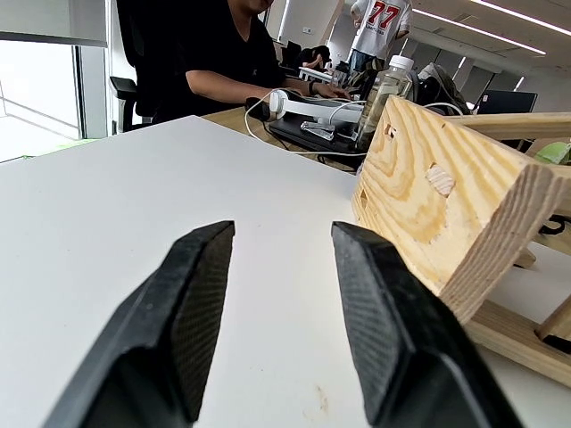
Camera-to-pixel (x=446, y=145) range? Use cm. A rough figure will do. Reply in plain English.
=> The distance between the lens and pixel (x=446, y=145) is 21 centimeters.
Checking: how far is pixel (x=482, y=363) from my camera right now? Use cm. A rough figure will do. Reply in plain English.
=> The depth of pixel (x=482, y=363) is 5 centimeters.
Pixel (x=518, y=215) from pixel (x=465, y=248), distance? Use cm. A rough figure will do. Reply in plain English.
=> The actual distance between pixel (x=518, y=215) and pixel (x=465, y=248) is close to 3 centimeters.
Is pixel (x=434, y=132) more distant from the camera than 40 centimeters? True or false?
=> False.
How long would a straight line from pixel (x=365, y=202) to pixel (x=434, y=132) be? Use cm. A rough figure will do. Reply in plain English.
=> Between pixel (x=365, y=202) and pixel (x=434, y=132), the distance is 13 centimeters.
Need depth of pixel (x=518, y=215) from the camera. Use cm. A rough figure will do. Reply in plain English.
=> The camera sees pixel (x=518, y=215) at a depth of 15 centimeters.
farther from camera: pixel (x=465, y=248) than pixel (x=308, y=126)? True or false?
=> False.
